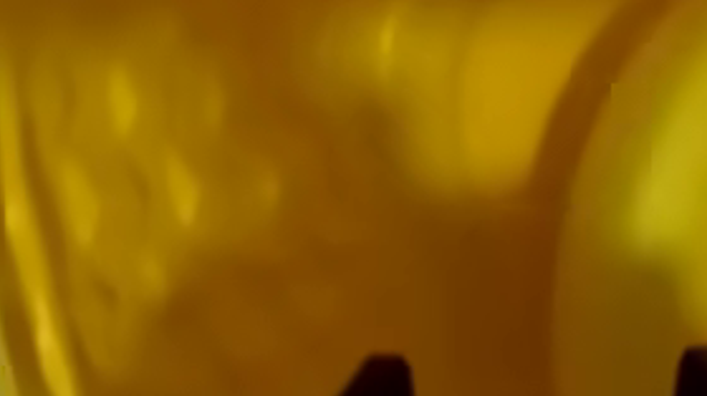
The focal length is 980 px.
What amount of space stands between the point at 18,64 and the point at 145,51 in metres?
0.025

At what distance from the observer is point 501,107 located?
207 millimetres

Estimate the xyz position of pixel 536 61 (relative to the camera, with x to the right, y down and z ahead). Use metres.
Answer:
(0.039, -0.029, 0.206)

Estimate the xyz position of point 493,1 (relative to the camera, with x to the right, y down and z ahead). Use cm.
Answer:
(2.9, -4.2, 20.3)

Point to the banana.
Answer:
(693, 150)

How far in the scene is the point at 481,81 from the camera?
0.678ft

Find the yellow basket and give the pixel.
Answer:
[188, 175]

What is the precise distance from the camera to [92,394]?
6.06 inches

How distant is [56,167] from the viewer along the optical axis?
0.154 metres

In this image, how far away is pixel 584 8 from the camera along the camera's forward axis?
0.203 m

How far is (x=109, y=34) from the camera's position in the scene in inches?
6.33

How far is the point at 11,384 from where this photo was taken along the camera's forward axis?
0.463 feet

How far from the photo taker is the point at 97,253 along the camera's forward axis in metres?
0.158
